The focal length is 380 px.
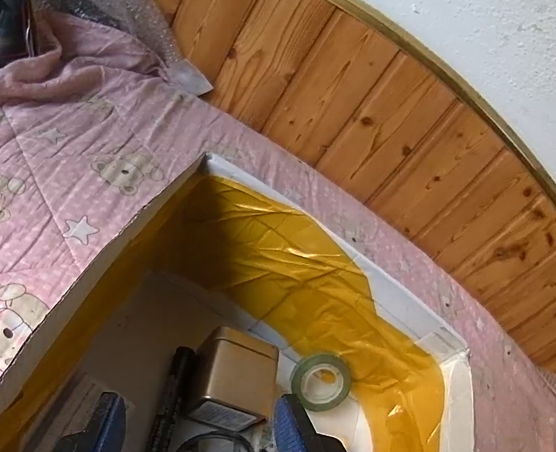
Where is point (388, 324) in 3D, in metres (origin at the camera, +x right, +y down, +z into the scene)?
(0.078, 0.063, 0.250)

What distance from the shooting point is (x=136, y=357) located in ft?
0.752

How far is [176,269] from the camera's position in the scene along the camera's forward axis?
27.2 centimetres

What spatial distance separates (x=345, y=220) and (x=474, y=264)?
244mm

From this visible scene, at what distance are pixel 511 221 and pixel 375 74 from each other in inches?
11.12

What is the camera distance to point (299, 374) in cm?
27.9

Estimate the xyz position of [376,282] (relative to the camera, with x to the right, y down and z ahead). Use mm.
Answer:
(63, 33, 235)

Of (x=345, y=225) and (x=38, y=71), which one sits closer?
(x=38, y=71)

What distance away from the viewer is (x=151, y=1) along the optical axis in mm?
437

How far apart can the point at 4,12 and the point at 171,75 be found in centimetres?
24.5

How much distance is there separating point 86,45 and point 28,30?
0.291 feet

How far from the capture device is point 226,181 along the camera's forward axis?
0.219 metres

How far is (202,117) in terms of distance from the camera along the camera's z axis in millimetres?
472

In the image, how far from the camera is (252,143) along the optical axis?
48.7 centimetres

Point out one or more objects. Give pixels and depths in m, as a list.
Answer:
- black marker [157,445]: 0.188 m
- green tape roll [320,381]: 0.283 m
- gold tin [231,380]: 0.210 m

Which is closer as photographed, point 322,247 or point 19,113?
point 322,247

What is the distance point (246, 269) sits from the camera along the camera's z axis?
25.6 cm
